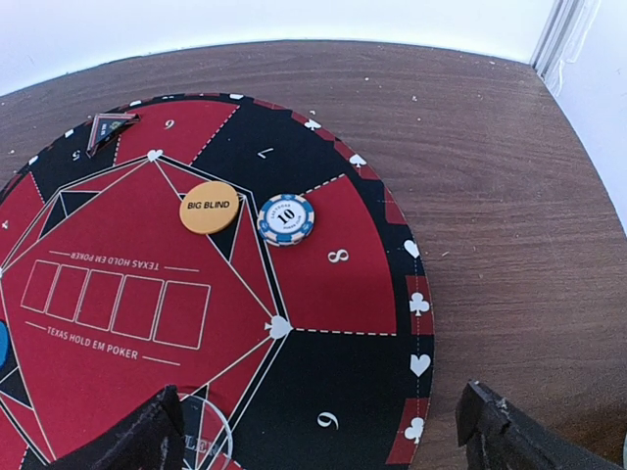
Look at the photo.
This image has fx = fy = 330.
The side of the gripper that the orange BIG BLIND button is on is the left.
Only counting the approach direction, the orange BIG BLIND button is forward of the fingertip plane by 6.8 inches.
